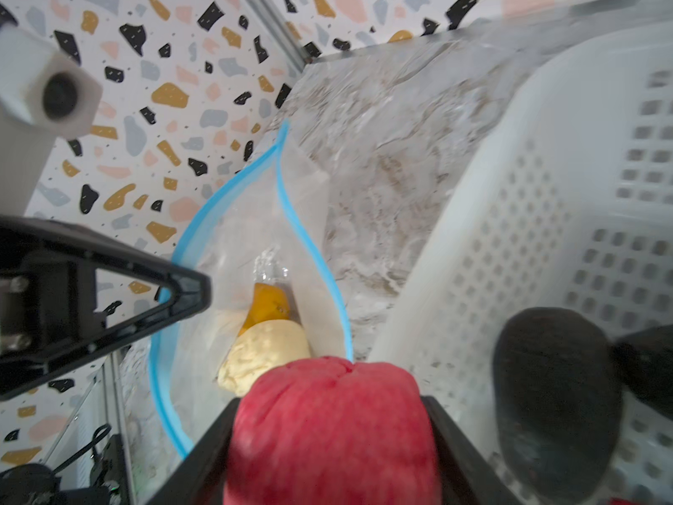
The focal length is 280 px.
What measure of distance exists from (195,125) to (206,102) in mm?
49

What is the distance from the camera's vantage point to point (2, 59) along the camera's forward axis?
0.108 m

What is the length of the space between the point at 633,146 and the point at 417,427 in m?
0.204

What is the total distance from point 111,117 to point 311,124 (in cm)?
35.5

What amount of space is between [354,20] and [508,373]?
559 millimetres

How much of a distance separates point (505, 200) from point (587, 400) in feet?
0.323

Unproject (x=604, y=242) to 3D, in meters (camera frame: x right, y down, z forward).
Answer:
(0.185, -0.007, 0.198)

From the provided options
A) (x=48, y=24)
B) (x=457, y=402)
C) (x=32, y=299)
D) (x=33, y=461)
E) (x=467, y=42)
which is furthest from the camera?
(x=33, y=461)

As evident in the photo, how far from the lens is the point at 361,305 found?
29.1 cm

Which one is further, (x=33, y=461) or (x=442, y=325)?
(x=33, y=461)

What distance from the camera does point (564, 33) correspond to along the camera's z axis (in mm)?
280

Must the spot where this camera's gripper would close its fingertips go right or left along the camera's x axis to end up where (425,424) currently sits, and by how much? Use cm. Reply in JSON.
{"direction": "right", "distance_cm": 2.5}

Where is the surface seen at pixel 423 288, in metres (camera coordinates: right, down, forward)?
(0.046, 0.018, 0.150)

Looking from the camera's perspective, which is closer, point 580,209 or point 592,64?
point 592,64

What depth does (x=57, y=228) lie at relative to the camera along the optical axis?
12.0 cm

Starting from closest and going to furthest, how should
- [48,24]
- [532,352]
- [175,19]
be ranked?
[532,352]
[48,24]
[175,19]

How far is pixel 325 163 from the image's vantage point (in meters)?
0.424

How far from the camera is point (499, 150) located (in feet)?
0.517

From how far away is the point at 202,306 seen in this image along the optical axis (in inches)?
5.19

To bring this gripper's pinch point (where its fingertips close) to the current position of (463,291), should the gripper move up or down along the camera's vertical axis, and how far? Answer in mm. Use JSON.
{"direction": "up", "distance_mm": 29}

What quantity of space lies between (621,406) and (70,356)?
0.782 feet

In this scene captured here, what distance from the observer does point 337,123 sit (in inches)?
17.66

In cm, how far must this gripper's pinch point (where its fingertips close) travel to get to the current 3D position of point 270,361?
16.2

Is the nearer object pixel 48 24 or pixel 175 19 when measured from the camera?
pixel 48 24

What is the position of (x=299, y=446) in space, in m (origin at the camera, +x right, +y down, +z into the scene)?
(-0.008, 0.040, 0.063)

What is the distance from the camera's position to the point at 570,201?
7.74 inches

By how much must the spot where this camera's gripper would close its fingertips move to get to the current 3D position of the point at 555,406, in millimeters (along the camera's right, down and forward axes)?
(106, 19, 41)
